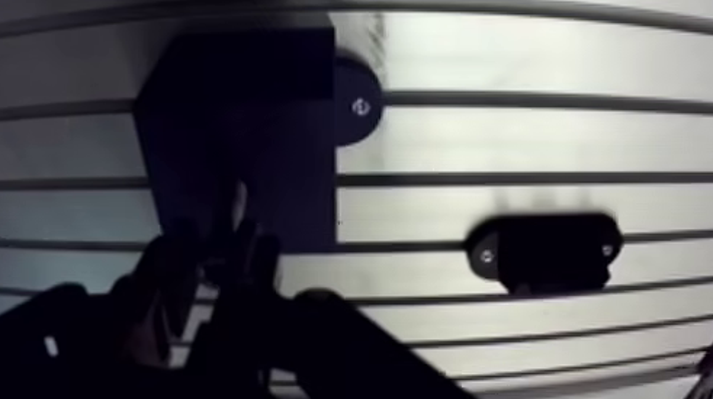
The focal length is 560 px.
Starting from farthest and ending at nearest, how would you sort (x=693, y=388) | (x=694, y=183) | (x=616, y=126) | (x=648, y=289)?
(x=693, y=388), (x=648, y=289), (x=694, y=183), (x=616, y=126)

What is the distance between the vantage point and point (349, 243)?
33.5 centimetres

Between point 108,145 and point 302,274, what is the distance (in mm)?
142

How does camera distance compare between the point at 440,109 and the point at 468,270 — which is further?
the point at 468,270

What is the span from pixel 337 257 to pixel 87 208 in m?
0.15

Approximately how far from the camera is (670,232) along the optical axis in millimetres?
342

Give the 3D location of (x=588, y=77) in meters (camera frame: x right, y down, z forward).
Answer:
(0.120, -0.061, 0.263)

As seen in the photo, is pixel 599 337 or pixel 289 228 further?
pixel 599 337

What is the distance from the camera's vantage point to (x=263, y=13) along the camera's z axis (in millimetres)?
238

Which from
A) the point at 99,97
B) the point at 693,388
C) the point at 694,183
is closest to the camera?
the point at 99,97

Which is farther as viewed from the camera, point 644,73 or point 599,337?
point 599,337

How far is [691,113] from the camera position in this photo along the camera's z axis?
279 millimetres

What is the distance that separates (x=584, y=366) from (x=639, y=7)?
0.31 m

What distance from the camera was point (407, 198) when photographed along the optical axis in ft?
1.01

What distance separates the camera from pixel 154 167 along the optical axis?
0.666 ft

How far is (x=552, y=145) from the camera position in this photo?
0.29 m

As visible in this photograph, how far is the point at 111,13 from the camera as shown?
235 mm

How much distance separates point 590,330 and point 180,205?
332 millimetres

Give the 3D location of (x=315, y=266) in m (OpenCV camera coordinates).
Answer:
(-0.025, 0.041, 0.340)

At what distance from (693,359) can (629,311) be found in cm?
14.0

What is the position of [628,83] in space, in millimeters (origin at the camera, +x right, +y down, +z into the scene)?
(144, -60, 265)

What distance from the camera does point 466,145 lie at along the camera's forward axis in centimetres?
28.7

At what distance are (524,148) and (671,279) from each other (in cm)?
18.7
